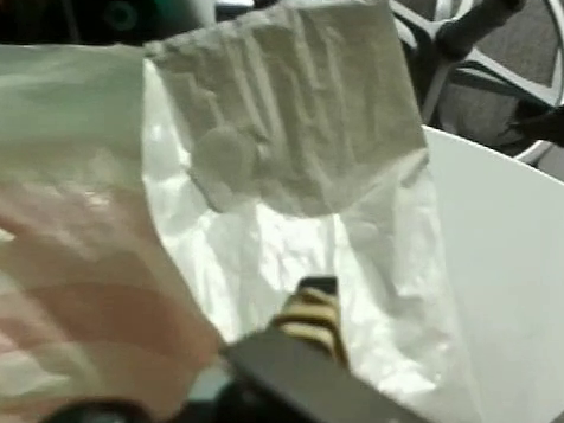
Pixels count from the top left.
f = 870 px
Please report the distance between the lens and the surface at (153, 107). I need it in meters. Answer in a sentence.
The z-distance from the camera to the surface at (153, 107) is 0.251 m.
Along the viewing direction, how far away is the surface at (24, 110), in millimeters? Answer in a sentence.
The surface at (24, 110) lies at roughly 352 mm from the camera.
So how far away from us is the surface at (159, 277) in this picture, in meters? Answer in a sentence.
The surface at (159, 277) is at a depth of 0.367 m.
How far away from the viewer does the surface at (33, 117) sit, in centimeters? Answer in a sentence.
The z-distance from the camera to the surface at (33, 117) is 35.6 cm.
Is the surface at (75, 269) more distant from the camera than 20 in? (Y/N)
N
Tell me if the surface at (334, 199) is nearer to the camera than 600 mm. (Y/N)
Y
